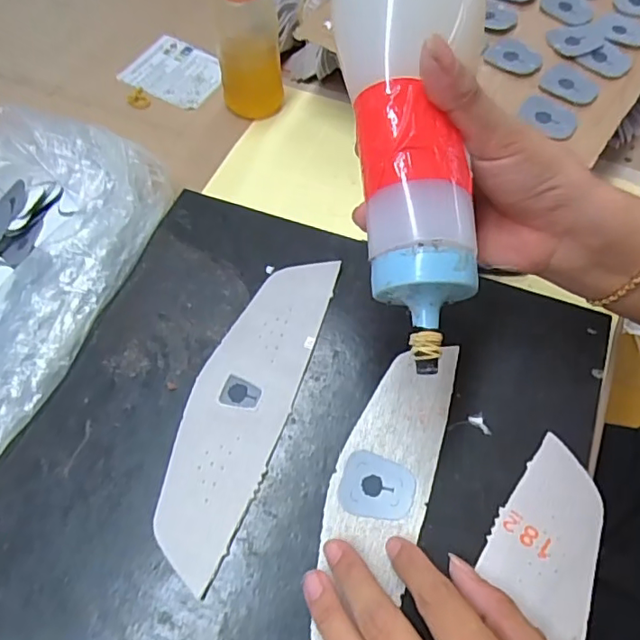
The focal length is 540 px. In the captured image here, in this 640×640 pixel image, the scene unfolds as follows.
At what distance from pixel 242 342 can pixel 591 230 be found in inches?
7.90

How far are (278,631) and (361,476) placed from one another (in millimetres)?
85

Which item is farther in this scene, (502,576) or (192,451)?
(192,451)

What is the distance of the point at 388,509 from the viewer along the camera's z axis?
0.937 feet

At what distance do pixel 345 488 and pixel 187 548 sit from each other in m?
0.086

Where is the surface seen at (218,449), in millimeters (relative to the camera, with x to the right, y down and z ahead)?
(-56, 72, 303)

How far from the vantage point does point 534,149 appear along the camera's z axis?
0.804ft

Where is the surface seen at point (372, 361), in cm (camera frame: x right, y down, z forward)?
(3.2, 2.5, 32.9)

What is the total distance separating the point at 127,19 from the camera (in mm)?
548

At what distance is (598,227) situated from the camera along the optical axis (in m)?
0.260

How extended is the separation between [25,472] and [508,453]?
0.267 m

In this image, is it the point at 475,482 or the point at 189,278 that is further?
the point at 189,278

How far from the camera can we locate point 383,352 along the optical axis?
1.089ft

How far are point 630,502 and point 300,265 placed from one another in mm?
321

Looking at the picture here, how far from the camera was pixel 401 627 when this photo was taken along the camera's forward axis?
0.723ft

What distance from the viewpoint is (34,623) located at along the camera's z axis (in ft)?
0.871

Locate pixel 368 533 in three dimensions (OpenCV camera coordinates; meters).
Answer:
(0.025, 0.110, 0.281)

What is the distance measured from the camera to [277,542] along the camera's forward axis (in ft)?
0.924

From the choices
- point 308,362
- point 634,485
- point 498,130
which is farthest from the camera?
point 634,485

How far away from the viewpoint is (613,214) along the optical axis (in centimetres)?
26.0

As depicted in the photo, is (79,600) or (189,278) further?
(189,278)

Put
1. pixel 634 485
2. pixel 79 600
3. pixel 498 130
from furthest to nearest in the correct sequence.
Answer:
pixel 634 485 > pixel 79 600 > pixel 498 130

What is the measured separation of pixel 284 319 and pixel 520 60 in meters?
0.256
